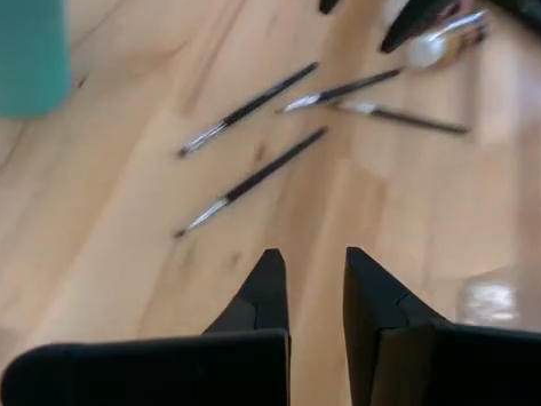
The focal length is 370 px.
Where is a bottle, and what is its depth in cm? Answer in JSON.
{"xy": [440, 44], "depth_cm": 32.4}
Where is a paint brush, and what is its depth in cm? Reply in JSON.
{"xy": [251, 183], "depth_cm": 24.3}
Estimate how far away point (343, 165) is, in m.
0.278
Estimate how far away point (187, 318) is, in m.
0.204
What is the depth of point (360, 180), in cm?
27.9
